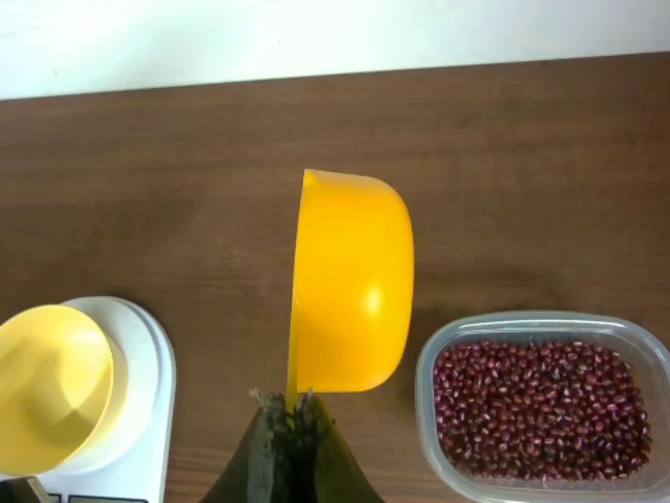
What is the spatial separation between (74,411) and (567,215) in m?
0.453

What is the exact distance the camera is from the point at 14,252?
0.448 metres

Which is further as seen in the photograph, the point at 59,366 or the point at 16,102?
the point at 16,102

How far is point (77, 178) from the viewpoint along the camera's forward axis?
0.477 meters

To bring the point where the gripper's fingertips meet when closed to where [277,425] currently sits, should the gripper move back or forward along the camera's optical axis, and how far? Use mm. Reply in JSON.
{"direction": "back", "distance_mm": 18}

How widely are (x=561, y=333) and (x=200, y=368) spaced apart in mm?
287

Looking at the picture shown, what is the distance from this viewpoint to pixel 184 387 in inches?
15.19

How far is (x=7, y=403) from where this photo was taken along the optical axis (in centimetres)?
33.2

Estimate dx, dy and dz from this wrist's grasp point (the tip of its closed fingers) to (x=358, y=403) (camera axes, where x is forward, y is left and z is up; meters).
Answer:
(0.279, -0.026, -0.089)

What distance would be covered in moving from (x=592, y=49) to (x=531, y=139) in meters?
0.121

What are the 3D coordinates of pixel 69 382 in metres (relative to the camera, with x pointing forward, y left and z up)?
(0.353, 0.218, -0.107)

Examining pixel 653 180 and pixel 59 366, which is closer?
pixel 59 366

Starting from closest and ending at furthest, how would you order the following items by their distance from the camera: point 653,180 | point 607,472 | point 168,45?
point 607,472
point 653,180
point 168,45

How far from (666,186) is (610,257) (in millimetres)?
91

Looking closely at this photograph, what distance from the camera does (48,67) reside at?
485 mm

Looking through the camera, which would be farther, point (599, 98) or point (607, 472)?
point (599, 98)

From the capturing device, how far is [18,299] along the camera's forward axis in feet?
1.402

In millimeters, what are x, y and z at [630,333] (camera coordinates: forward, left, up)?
(310, -192, -53)

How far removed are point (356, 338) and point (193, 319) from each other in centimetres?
33.3

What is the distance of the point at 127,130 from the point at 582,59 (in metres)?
0.496

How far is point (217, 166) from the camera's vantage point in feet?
1.540

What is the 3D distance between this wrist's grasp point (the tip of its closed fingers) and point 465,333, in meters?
0.245

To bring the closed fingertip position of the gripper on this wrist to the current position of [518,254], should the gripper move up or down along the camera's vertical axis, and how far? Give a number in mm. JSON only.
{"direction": "up", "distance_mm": 32}

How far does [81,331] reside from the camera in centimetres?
35.3

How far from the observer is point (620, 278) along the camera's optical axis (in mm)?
399

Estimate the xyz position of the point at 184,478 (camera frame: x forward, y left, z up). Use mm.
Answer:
(359, 122, -185)

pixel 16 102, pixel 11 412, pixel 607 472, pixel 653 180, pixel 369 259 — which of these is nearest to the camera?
pixel 369 259
